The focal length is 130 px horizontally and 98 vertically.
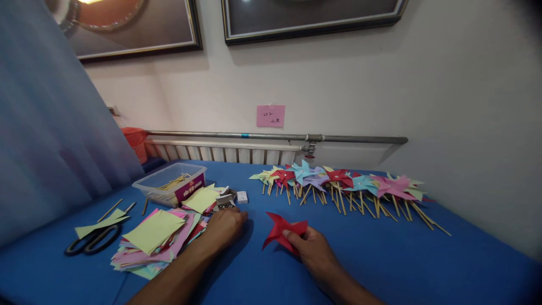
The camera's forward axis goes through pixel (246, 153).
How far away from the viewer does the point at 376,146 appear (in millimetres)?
696

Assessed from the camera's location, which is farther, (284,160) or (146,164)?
(146,164)

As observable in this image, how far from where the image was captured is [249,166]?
82.5 cm

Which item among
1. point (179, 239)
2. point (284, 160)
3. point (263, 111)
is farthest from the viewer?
point (284, 160)

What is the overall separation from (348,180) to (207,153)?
0.760 metres

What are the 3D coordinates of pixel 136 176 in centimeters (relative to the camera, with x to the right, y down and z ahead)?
(-58.2, 16.2, 70.6)

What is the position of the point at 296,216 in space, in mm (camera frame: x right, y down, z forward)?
(156, 258, 415)

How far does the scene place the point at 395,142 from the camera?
2.040ft

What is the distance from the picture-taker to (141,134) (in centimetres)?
83.4

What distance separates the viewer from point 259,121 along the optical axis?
0.747 m

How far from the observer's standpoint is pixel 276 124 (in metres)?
0.734

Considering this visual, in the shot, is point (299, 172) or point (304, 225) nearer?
point (304, 225)

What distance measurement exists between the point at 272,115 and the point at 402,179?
24.00 inches

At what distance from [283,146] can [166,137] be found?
745mm

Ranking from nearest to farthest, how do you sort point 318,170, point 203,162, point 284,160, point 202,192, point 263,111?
1. point 202,192
2. point 318,170
3. point 263,111
4. point 284,160
5. point 203,162

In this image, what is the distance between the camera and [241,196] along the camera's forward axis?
1.619 ft

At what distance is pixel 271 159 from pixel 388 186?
49.6 centimetres

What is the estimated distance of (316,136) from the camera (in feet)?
2.201

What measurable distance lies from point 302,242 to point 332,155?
2.237 feet

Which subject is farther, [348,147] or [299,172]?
[348,147]

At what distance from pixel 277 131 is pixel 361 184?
0.479 metres

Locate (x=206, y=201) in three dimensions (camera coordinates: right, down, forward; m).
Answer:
(-0.136, 0.217, 0.457)

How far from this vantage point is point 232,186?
0.601m
